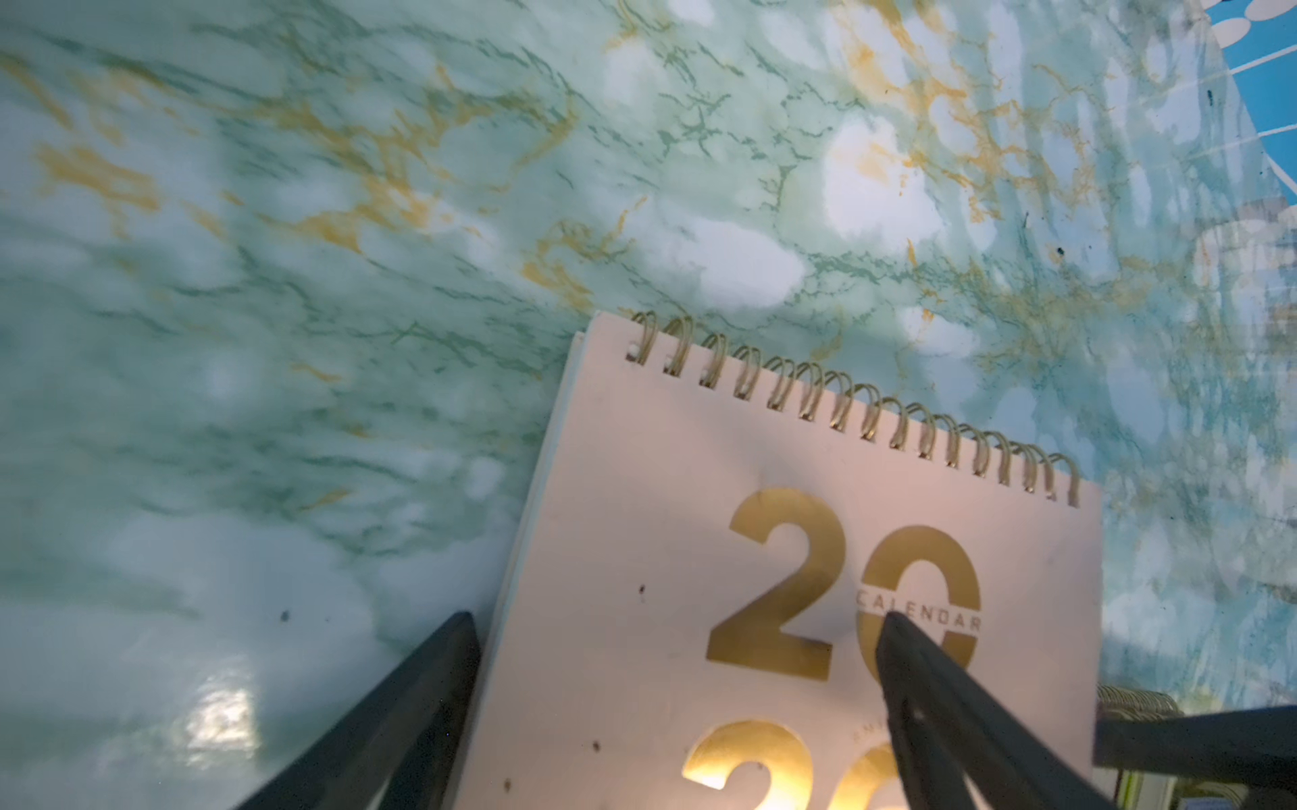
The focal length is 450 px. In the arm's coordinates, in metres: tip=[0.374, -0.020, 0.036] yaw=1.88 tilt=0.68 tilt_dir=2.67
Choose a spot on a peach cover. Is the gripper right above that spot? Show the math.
Peach cover: at (632, 561)
Going straight down, the gripper lands at: (670, 636)
Gap right in the image ≈ -0.008 m
Gap up in the image ≈ 0.015 m
Image right, in the arm's axes = (cos(yaw), sin(yaw)) = (cos(1.88), sin(1.88)) = (-0.304, 0.953)
Image up, in the arm's axes = (-sin(yaw), cos(yaw)) = (-0.953, -0.304)
Move = gap right · image right + gap up · image up = -0.008 · (-0.304, 0.953) + 0.015 · (-0.953, -0.304) = (-0.012, -0.012) m
Target = tip + move = (0.374, -0.020) + (-0.012, -0.012) = (0.362, -0.032) m
Distance to move = √((-0.012)² + (-0.012)²) = 0.017 m
Lined up (within 0.02 m)? 0.017 < 0.02, so yes
